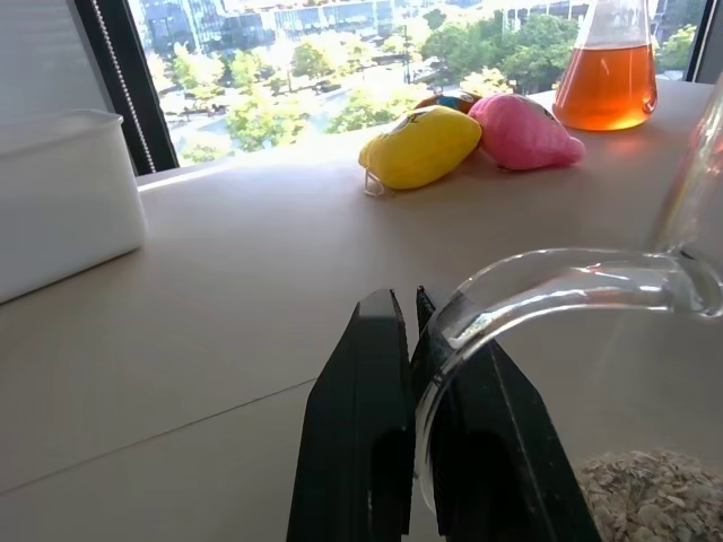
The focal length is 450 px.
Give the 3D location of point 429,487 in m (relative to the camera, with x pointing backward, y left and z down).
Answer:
(-0.079, -0.012, 0.039)

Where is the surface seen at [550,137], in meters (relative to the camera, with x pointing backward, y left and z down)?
(-0.391, -0.166, -0.119)

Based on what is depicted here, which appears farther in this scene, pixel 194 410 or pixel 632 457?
pixel 194 410

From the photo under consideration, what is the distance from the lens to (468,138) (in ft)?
1.221

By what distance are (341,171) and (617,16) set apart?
1.014ft

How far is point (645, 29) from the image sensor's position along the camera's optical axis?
1.427 ft

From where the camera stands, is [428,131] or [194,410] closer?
[194,410]

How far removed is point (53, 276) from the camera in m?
0.290

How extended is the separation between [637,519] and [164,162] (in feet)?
2.054

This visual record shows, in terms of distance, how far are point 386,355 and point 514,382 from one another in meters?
0.020

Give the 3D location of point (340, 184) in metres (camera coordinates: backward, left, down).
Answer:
(-0.413, 0.021, -0.080)

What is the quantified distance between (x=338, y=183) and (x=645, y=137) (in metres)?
0.319

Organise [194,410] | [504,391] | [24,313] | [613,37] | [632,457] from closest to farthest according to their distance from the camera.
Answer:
[504,391] < [632,457] < [194,410] < [24,313] < [613,37]

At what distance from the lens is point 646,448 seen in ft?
0.470

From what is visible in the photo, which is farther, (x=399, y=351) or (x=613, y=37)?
(x=613, y=37)

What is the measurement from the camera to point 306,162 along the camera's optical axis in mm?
480

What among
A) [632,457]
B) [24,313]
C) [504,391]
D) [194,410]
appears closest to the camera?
[504,391]

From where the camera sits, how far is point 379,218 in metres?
0.349

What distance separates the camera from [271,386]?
204 mm

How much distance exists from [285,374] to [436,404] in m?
0.153

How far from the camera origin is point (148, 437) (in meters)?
0.181

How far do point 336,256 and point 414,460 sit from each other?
0.244m

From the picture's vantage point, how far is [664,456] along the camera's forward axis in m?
0.136
